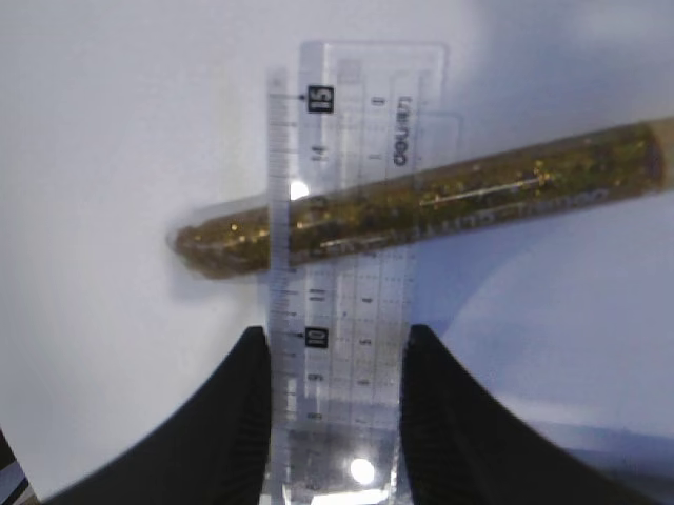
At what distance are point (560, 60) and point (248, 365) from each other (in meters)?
0.084

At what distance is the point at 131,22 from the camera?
0.110m

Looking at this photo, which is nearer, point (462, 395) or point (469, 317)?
point (462, 395)

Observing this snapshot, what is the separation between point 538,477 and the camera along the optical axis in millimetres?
64

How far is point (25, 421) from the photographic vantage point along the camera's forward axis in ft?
0.483

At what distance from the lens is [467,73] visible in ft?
0.344

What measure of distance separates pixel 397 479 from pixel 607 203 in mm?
79

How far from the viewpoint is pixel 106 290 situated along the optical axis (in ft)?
0.430

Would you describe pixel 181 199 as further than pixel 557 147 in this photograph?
Yes

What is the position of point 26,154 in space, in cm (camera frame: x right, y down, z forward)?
(-7.3, -1.8, 12.3)

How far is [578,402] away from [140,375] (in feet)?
0.362

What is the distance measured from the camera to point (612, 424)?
12.5cm

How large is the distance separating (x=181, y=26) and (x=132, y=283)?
0.062 m

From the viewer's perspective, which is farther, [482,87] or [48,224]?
[48,224]

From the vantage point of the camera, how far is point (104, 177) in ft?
0.400

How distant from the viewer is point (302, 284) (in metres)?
0.108

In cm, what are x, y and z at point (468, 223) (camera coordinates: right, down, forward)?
(2.6, -0.2, 10.4)

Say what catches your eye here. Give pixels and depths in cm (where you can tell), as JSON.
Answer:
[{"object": "clear plastic ruler", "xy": [353, 210]}, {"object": "gold glitter glue tube", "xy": [421, 205], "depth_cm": 10.2}]
